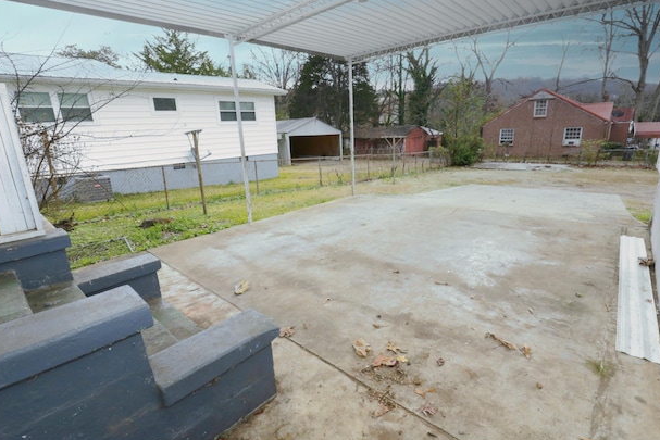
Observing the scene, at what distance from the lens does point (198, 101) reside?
13.0 meters

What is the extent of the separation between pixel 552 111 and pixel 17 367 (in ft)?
99.0

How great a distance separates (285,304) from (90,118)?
1134cm

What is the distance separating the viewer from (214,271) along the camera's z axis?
4191mm

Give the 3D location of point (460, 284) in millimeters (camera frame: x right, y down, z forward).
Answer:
(1459, 718, 3574)

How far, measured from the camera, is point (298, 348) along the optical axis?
2600mm

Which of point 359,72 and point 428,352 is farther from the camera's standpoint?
point 359,72

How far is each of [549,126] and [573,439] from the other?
93.2ft

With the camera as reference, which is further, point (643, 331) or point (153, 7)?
point (153, 7)

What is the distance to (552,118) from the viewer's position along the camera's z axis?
24.0 m

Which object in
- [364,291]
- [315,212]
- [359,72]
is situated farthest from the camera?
[359,72]

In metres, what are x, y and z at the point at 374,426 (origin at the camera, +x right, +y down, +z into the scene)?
(0.26, 1.20, 1.86)

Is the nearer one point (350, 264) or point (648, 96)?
point (350, 264)

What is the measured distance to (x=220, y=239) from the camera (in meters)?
5.54

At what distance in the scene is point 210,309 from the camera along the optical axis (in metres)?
3.25

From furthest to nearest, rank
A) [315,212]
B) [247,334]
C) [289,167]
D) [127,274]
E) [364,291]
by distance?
[289,167]
[315,212]
[364,291]
[127,274]
[247,334]

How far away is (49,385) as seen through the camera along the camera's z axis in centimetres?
125

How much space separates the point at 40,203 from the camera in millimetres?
5204

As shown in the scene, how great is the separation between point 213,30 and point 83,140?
23.9 feet

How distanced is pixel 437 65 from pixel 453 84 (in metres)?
13.2

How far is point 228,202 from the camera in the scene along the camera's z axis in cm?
938

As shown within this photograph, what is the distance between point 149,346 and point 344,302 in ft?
5.74

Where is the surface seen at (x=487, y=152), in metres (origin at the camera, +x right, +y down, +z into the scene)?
(12.64, -5.39, 25.67)
